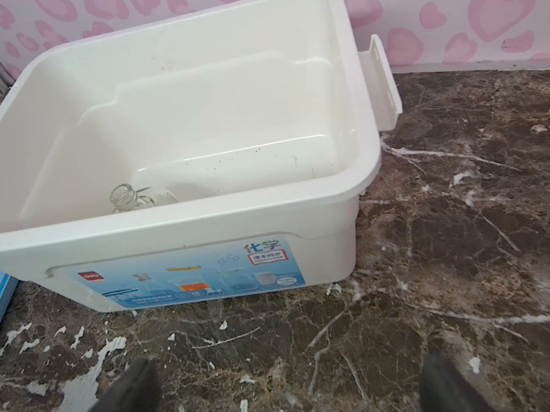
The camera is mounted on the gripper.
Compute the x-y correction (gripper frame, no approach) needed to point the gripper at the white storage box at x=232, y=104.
Left 58 mm / down 47 mm

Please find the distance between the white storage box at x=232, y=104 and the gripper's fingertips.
365 mm

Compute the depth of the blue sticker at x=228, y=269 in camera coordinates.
305 mm

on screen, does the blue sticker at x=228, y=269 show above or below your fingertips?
Above

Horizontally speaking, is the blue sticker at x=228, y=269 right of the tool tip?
No

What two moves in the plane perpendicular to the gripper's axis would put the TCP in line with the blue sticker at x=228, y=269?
Left 44 mm / down 121 mm

